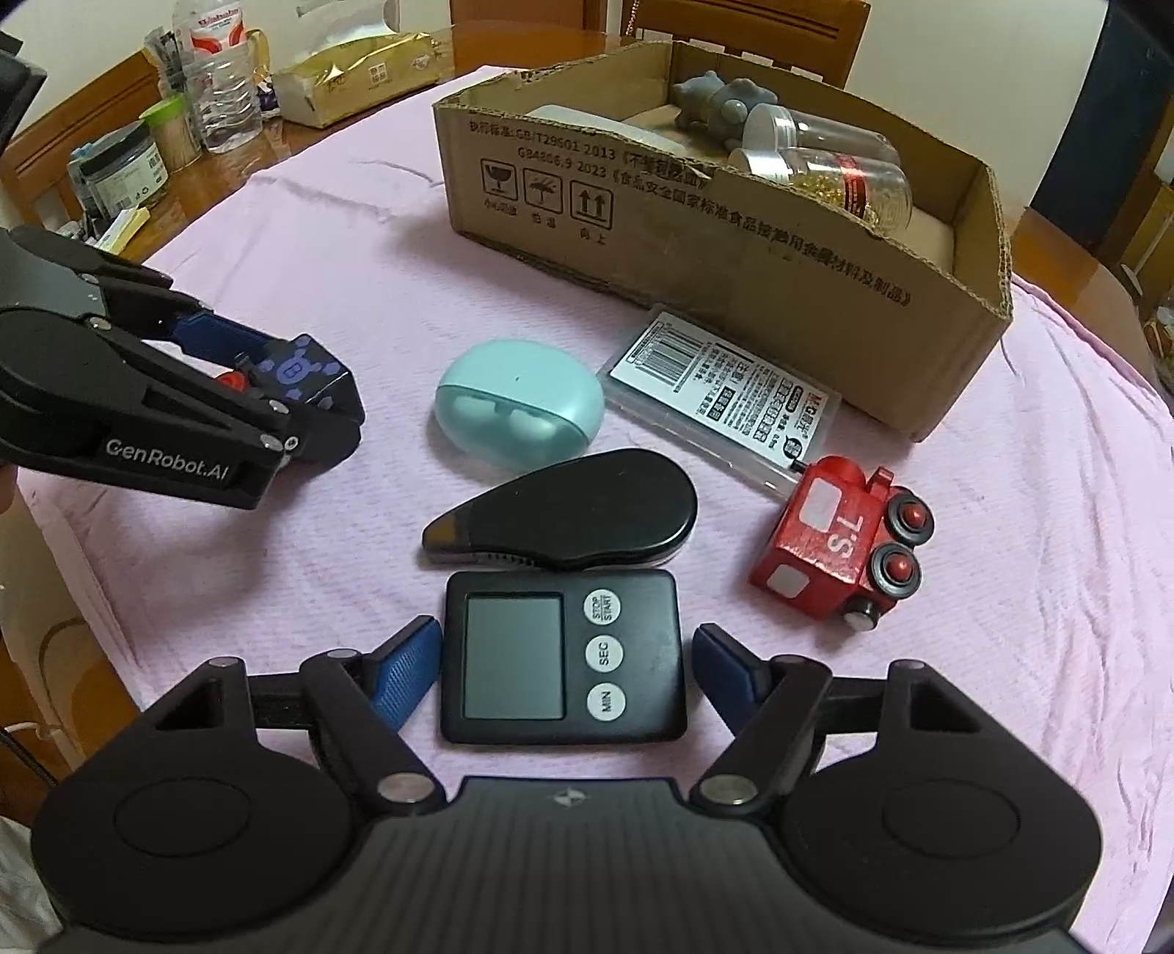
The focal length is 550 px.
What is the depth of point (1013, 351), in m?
0.233
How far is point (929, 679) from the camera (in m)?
0.076
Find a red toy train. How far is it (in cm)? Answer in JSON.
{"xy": [843, 547], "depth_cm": 14.5}
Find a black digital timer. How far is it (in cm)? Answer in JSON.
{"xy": [560, 657], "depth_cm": 14.8}
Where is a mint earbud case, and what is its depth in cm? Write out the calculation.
Location: (517, 404)
Opposite edges: (444, 372), (594, 438)
Apparent size = sqrt((594 - 444)^2 + (438 - 372)^2) = 164 px
Physical size ≈ 5.7 cm
Distance = focal length * physical size / apparent size = 550 * 5.7 / 164 = 19.1 cm
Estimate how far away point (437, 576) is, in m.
0.168
